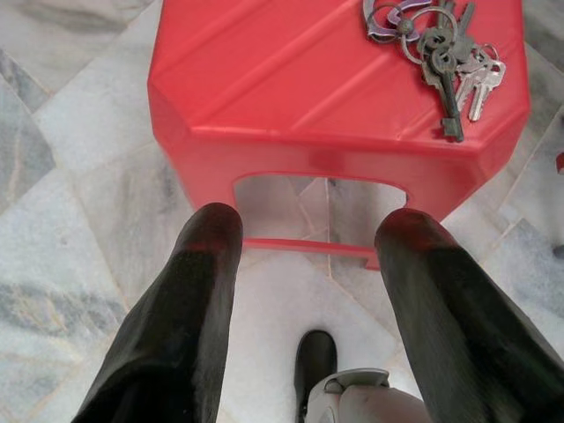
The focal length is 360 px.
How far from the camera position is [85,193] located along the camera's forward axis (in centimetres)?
67.7

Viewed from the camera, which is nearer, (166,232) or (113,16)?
(166,232)

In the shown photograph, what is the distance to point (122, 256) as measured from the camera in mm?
648

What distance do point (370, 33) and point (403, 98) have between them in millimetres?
47

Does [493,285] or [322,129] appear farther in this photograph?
[322,129]

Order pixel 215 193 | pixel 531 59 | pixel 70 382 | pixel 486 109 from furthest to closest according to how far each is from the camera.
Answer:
1. pixel 531 59
2. pixel 70 382
3. pixel 215 193
4. pixel 486 109

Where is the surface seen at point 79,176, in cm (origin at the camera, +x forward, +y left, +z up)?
(68.5, 40.2, 7.2)

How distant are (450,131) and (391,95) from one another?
4.2 cm

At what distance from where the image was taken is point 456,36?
8.74 inches

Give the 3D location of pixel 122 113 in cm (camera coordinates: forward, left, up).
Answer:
(71.6, 33.3, 20.4)

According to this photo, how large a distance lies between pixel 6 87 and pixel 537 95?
1.092m

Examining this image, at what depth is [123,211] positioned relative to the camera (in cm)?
66.6

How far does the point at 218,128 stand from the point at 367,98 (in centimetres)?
9.6

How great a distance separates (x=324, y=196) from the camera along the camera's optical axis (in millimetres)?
671

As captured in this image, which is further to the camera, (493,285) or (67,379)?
(67,379)

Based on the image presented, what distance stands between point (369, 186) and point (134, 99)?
0.506 meters

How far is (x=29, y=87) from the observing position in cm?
73.5

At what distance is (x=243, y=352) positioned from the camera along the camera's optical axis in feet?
2.010

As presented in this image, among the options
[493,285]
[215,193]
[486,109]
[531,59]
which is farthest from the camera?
[531,59]

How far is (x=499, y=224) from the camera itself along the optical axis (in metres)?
0.660

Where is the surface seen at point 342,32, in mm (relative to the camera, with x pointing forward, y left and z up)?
(235, -37, 121)

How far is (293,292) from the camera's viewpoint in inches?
24.87

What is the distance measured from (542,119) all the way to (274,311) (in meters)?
0.645
